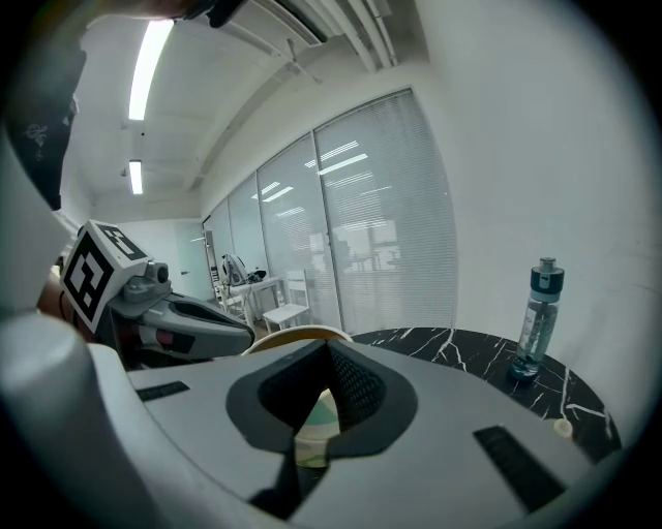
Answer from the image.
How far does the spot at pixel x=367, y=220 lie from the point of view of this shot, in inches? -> around 51.0 inches
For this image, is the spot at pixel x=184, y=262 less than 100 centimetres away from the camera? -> no
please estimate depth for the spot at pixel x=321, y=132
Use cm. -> around 136.9 centimetres
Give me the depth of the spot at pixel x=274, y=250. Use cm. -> around 200.2 centimetres
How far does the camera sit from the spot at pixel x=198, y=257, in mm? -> around 3366 millimetres
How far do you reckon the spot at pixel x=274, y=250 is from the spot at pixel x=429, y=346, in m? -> around 1.966 metres
